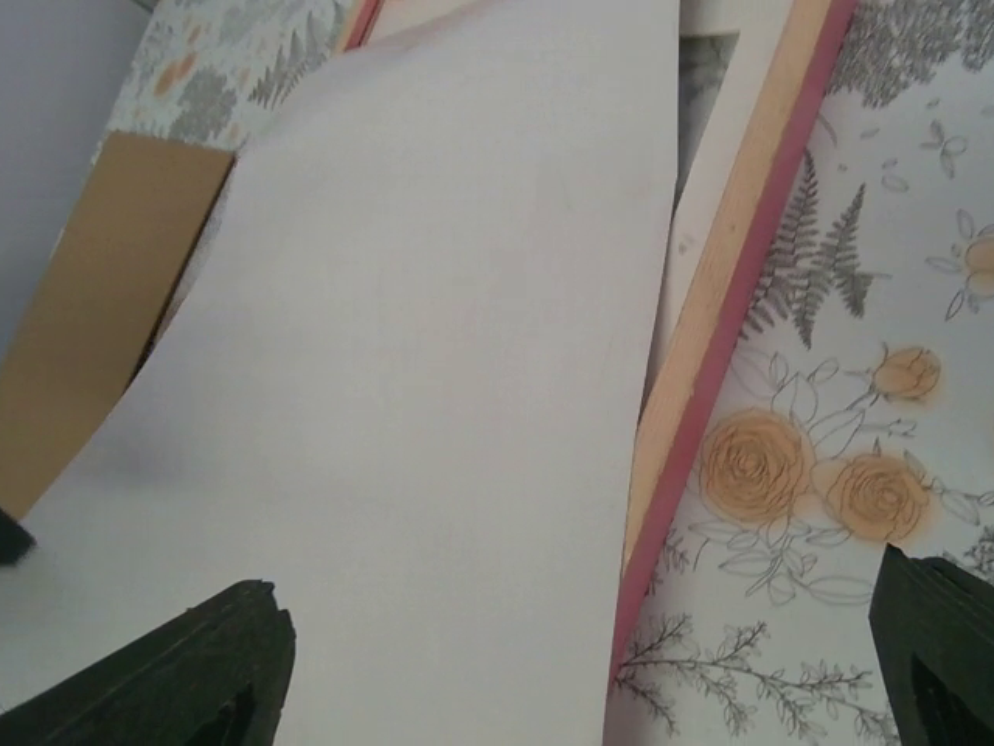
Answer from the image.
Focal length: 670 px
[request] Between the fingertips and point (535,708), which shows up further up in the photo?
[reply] The fingertips.
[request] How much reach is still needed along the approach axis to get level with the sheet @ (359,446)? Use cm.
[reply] 21.0 cm.
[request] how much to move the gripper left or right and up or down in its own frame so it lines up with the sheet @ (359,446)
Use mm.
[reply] Left by 111 mm, then down by 101 mm.
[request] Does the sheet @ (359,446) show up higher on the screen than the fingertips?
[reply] Yes.
